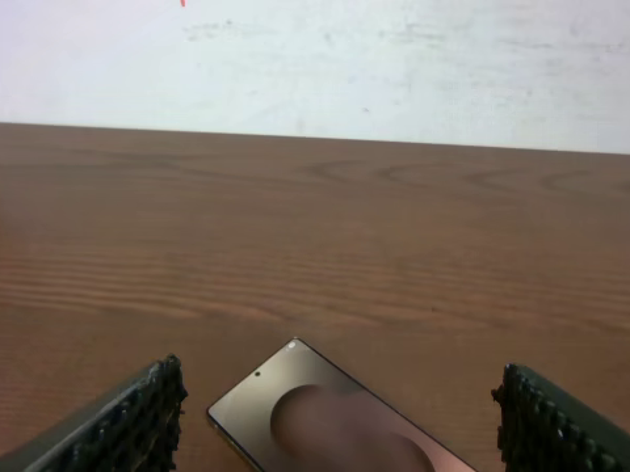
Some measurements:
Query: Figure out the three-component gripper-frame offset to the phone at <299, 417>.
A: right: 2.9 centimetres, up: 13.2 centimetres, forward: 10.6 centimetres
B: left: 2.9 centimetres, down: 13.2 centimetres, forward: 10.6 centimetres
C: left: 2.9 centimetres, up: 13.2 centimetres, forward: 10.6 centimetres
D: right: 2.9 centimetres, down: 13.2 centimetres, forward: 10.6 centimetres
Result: B
